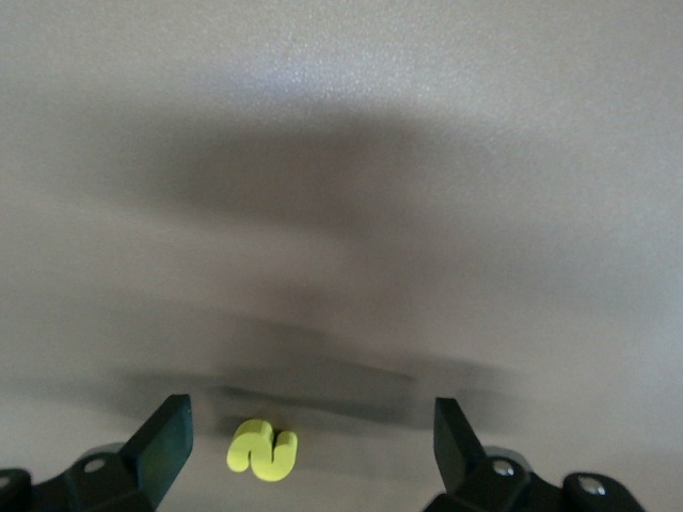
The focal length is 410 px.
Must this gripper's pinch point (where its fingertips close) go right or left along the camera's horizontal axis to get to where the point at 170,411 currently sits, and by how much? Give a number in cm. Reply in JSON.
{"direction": "left", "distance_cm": 4.6}

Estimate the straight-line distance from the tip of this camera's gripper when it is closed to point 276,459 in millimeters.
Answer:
24

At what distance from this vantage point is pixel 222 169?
129 millimetres

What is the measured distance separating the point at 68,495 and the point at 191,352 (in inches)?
2.20

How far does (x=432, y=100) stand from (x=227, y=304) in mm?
94

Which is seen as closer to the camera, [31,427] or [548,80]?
[548,80]

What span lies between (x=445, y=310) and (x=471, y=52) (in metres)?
0.082

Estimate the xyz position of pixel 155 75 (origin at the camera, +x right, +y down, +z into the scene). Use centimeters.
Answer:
(-5.6, -5.4, 12.1)

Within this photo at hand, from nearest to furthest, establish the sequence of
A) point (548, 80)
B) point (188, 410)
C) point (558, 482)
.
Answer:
1. point (548, 80)
2. point (188, 410)
3. point (558, 482)

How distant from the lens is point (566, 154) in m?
0.128

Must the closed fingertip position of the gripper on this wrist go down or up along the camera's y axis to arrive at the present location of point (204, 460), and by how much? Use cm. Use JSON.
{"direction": "down", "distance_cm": 2.0}

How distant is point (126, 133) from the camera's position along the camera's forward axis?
0.125 metres

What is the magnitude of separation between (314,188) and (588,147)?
8.7 cm

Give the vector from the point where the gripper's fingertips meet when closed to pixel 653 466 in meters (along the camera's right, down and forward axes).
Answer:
(0.135, 0.024, 0.001)

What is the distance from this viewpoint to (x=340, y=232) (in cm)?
13.5

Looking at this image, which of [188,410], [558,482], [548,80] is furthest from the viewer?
[558,482]

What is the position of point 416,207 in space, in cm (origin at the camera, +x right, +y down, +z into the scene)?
(2.3, -1.6, 13.3)

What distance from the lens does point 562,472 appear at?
0.165 m

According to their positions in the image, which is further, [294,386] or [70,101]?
[294,386]

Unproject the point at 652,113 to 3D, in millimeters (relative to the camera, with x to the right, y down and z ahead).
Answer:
(94, -44, 125)

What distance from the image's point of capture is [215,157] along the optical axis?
0.418ft

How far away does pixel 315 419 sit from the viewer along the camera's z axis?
156mm

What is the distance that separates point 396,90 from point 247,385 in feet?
0.372

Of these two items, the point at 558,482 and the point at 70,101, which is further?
the point at 558,482

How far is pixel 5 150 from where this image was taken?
12.7cm

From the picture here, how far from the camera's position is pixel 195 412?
0.508 ft

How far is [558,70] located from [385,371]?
0.368 ft
